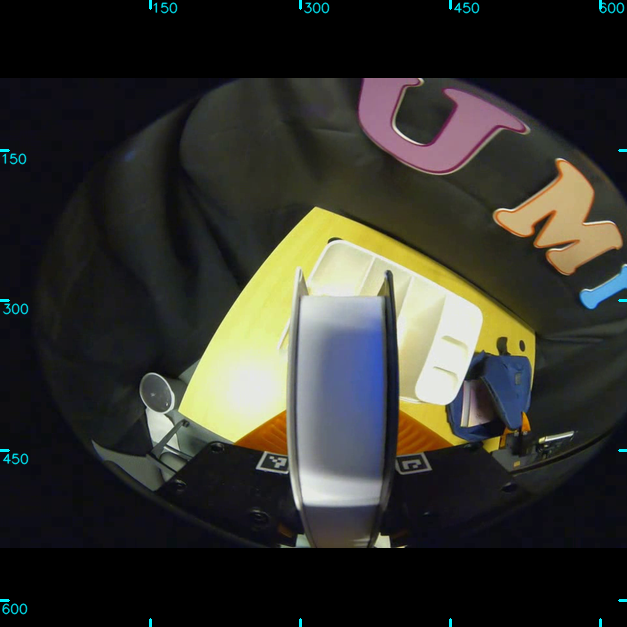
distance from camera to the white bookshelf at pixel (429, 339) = 345 millimetres
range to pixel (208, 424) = 381 millimetres
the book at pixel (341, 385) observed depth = 74 millimetres
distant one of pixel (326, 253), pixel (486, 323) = pixel (486, 323)
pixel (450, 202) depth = 306 millimetres
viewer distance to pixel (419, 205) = 368 millimetres
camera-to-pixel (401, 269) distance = 340 millimetres
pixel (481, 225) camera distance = 310 millimetres
